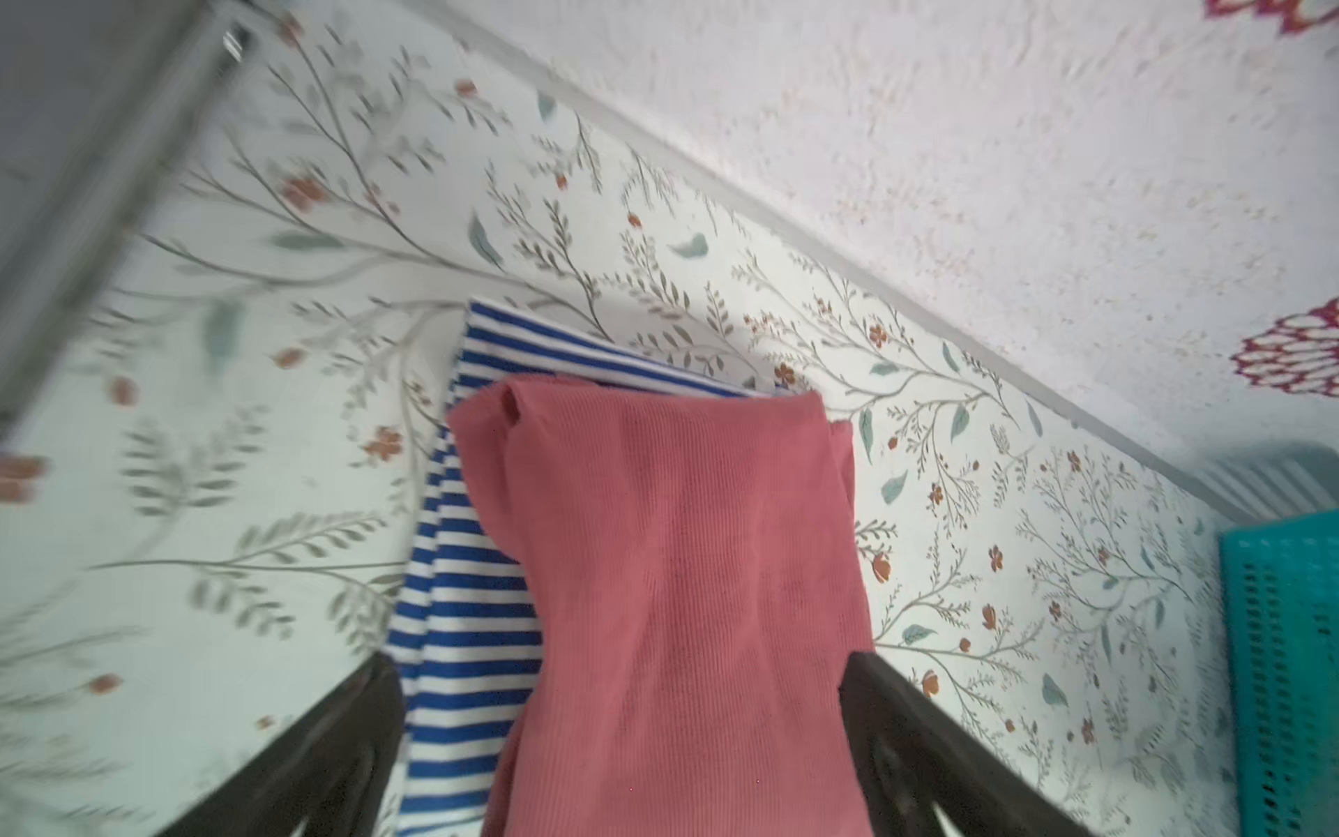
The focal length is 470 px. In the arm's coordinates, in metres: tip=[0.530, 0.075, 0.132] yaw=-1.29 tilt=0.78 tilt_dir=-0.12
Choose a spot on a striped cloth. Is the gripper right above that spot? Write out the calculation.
Striped cloth: pixel (462, 643)
Going straight down, the gripper lands at: (568, 638)
Offset right in the image ≈ -0.027 m
Offset up in the image ≈ -0.009 m
Image right, in the arm's axes = (cos(yaw), sin(yaw)) = (cos(-1.29), sin(-1.29)) = (0.277, -0.961)
Image up, in the arm's axes = (-sin(yaw), cos(yaw)) = (0.961, 0.277)
Move = offset right × image right + offset up × image up = -0.027 × (0.277, -0.961) + (-0.009) × (0.961, 0.277) = (-0.016, 0.023) m
New position = tip + move = (0.530, 0.075) + (-0.016, 0.023) = (0.514, 0.098) m
Distance to move = √((-0.016)² + 0.023²) = 0.028 m
Lined up (within 0.02 m)? 0.028 ≥ 0.02, so no
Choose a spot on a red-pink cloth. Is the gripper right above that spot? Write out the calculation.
Red-pink cloth: pixel (667, 510)
Going straight down, the gripper lands at: (568, 638)
Offset right in the image ≈ 0.037 m
Offset up in the image ≈ 0.035 m
Image right, in the arm's axes = (cos(yaw), sin(yaw)) = (cos(-1.29), sin(-1.29)) = (0.277, -0.961)
Image up, in the arm's axes = (-sin(yaw), cos(yaw)) = (0.961, 0.277)
Move = offset right × image right + offset up × image up = 0.037 × (0.277, -0.961) + 0.035 × (0.961, 0.277) = (0.044, -0.026) m
New position = tip + move = (0.530, 0.075) + (0.044, -0.026) = (0.574, 0.049) m
Distance to move = √(0.044² + (-0.026)²) = 0.051 m
Lined up (within 0.02 m)? 0.051 ≥ 0.02, so no
